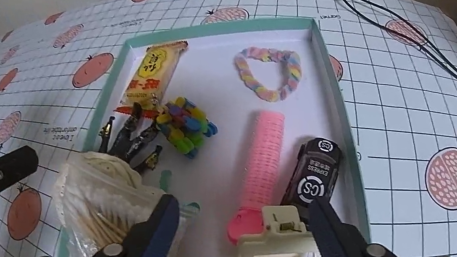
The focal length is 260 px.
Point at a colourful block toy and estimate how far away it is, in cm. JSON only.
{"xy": [187, 132], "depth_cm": 20.5}
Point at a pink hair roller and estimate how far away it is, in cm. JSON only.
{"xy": [263, 162], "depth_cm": 18.3}
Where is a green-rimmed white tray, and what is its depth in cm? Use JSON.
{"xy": [337, 104], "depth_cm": 21.1}
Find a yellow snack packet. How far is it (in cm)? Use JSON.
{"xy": [153, 73], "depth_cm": 24.6}
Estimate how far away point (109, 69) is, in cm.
31.0
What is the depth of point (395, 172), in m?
0.192
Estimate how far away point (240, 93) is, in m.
0.252
